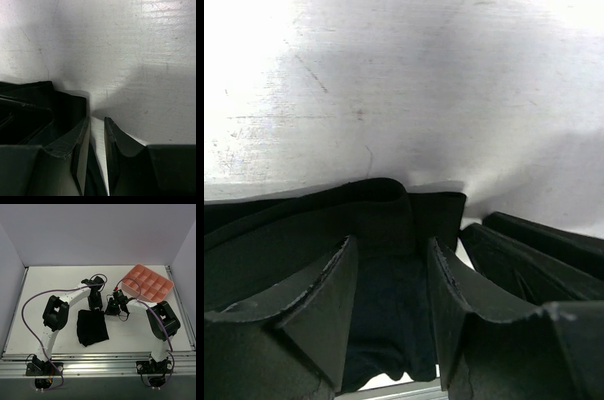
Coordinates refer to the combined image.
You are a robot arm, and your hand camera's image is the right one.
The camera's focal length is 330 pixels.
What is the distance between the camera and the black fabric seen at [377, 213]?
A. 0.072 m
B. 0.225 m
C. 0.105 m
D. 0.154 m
D
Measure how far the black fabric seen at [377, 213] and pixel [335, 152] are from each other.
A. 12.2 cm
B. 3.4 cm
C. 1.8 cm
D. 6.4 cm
B
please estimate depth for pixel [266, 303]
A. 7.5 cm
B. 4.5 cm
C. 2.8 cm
A
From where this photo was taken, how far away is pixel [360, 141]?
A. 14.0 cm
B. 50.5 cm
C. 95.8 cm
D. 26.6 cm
A
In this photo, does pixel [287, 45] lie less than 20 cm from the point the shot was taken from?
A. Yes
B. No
A
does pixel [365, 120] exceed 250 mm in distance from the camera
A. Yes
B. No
B
